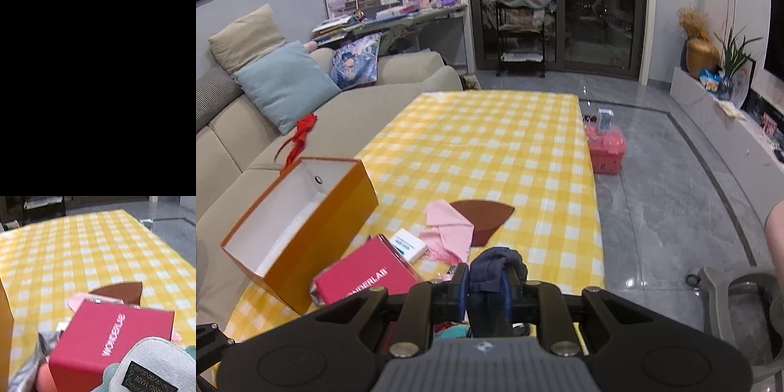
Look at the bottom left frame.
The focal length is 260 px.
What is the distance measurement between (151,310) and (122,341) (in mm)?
62

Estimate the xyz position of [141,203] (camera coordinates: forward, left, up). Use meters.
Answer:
(2.766, -0.430, 1.015)

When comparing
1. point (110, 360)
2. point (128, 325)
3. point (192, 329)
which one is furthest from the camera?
point (192, 329)

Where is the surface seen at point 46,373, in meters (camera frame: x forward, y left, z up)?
(0.331, 0.071, -0.100)

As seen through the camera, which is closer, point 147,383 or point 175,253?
point 147,383

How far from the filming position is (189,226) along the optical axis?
2078 mm

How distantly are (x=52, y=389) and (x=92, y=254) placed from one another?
46.5 centimetres

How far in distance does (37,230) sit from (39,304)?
51.2 centimetres

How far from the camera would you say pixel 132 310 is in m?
0.314

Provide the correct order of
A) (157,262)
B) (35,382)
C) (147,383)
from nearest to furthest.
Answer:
(147,383) < (35,382) < (157,262)

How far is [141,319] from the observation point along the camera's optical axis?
298 mm

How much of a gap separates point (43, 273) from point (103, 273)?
0.157m

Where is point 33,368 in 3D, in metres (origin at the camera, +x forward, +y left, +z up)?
(0.337, 0.090, -0.095)

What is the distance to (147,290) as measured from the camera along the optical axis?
0.555m

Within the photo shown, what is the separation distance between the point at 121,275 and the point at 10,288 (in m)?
0.270

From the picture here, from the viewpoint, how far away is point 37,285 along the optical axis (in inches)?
24.37

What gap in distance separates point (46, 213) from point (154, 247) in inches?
79.91

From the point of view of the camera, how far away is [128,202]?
110.99 inches

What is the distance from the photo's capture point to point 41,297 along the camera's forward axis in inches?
22.52

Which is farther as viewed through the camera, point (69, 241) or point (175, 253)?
point (69, 241)

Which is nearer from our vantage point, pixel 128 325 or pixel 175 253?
pixel 128 325

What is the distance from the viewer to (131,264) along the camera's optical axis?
0.660 m

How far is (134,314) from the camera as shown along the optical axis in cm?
30.7
